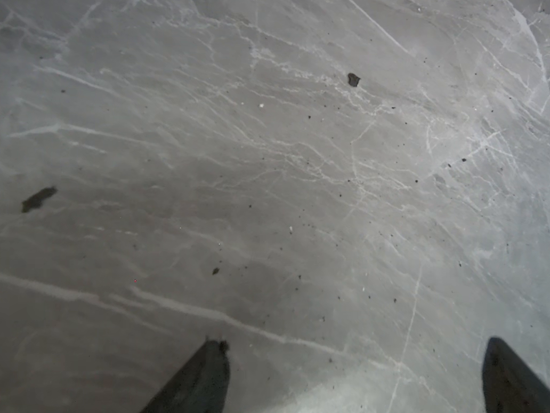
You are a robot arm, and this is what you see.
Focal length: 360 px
Assess if the surface at 458,304 is at a larger distance from the camera than the surface at 8,403.
yes

Depth reading at the surface at 112,144? A rough figure will do.
15 centimetres

Where along the depth axis is the surface at 452,307, counting from the camera? A rough figure will do.
17 centimetres

How far is the surface at 69,212 from where the picture was taken? A rough figure will do.
14 centimetres

How far is the surface at 269,257 from me, looking through this camera? A rough figure will do.
15 centimetres

What's the distance to the surface at 149,153 from the camera position? A rough figure will do.
15 centimetres

Measure the straight-line distance from the surface at 149,153 to the surface at 458,304. A rough figure will do.
15 centimetres

